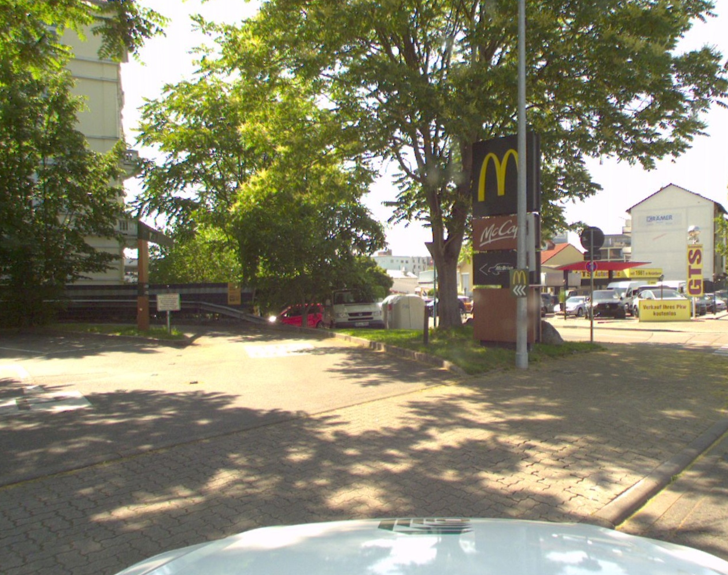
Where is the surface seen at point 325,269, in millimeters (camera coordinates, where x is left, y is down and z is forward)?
(1206, -574, 19041)

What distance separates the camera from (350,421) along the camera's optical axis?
5.98m

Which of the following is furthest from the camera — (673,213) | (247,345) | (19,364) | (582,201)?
(673,213)

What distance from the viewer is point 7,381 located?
9486 millimetres

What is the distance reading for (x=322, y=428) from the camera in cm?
585

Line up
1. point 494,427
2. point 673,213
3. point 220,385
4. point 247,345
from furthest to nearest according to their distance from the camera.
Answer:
1. point 673,213
2. point 247,345
3. point 220,385
4. point 494,427

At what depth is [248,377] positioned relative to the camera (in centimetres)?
921

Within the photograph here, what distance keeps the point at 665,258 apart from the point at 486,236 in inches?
2732

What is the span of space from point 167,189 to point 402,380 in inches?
611

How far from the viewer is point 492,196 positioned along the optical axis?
11563mm

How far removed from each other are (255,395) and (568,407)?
396 centimetres

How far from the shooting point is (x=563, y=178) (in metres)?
12.1

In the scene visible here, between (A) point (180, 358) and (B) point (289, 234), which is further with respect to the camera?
(B) point (289, 234)

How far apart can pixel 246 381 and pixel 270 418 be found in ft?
9.26

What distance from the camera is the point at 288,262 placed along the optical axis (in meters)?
19.4

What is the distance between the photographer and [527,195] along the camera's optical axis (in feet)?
35.8

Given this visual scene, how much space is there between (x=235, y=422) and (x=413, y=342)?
657 centimetres

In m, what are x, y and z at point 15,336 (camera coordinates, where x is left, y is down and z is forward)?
(9.89, 1.41, 17.15)

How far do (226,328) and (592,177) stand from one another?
41.4 feet

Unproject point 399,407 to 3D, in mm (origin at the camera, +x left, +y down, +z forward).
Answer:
(-457, 1414, 6627)

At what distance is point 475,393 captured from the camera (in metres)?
7.42

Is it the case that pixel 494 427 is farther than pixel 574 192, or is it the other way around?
pixel 574 192

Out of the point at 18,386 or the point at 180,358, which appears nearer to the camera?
the point at 18,386
